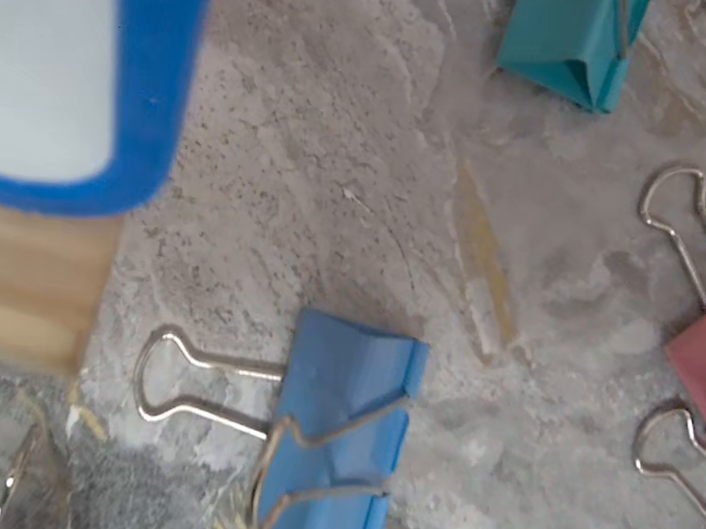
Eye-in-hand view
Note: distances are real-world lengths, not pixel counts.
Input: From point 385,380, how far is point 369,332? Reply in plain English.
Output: The 3D distance between point 385,380 and point 369,332 comes to 1.2 centimetres.
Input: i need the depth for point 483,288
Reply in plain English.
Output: Along the camera's viewing axis, point 483,288 is 18.2 centimetres out.
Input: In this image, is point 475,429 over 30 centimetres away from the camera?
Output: No.
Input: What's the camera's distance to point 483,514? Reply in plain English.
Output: The distance between the lens and point 483,514 is 18.8 centimetres.
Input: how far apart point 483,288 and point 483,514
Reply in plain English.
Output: The 3D distance between point 483,288 and point 483,514 comes to 5.7 centimetres.
